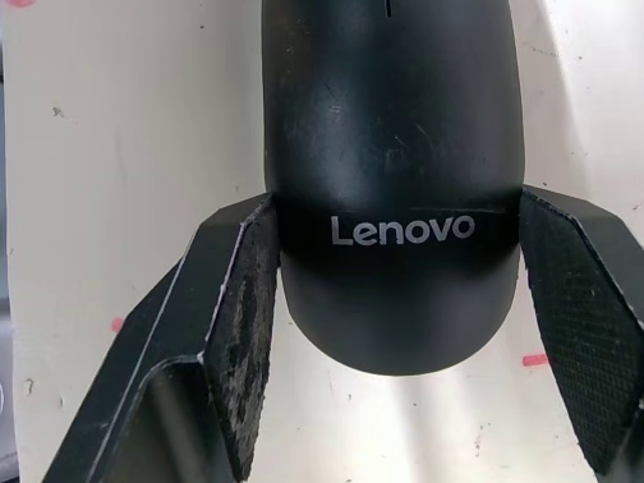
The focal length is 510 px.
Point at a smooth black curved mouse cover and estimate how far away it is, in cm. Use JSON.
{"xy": [394, 132], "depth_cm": 9.2}
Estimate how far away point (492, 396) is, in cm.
13.0
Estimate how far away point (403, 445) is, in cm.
13.0
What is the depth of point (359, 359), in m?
0.095
